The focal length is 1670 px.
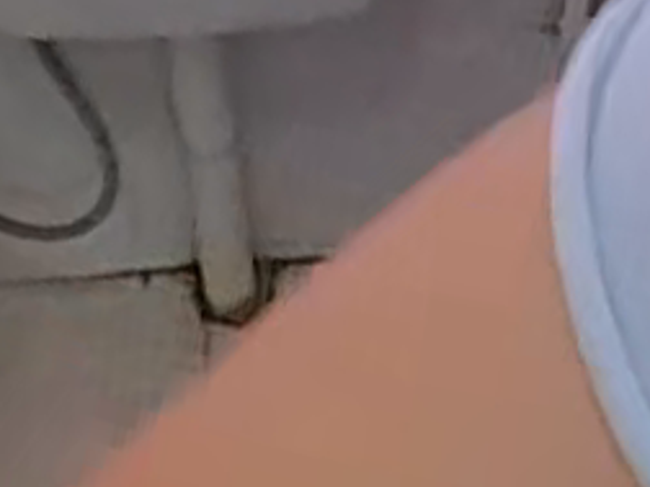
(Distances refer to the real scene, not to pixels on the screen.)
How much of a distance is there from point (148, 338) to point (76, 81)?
1.208ft

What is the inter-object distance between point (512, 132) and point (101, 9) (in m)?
0.992

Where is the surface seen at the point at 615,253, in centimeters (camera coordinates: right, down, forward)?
(3.3, 0.1, 19.2)

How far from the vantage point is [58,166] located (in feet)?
4.510

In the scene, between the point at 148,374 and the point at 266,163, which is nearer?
the point at 266,163

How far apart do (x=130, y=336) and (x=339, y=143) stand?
31.8 cm

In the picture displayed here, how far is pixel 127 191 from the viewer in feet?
4.716

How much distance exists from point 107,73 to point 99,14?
0.259ft

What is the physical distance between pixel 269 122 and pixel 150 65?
0.128 m

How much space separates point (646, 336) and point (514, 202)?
0.058 m

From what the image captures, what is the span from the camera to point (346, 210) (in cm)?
148.1

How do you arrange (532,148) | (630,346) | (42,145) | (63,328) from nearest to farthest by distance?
(630,346)
(532,148)
(42,145)
(63,328)

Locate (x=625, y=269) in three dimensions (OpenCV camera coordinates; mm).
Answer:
(35, 3, 191)

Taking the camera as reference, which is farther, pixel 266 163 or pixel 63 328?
pixel 63 328

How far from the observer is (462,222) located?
249 mm

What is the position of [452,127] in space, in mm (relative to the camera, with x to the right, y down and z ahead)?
(108, -98, 1406)

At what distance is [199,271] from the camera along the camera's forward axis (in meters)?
1.542

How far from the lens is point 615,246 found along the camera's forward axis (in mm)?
192

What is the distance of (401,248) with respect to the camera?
0.827 feet

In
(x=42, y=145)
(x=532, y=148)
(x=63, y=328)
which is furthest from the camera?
(x=63, y=328)

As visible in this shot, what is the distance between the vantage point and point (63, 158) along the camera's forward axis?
136.8 centimetres

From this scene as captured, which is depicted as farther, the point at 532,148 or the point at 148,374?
the point at 148,374

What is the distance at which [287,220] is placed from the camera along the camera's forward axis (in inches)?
58.67
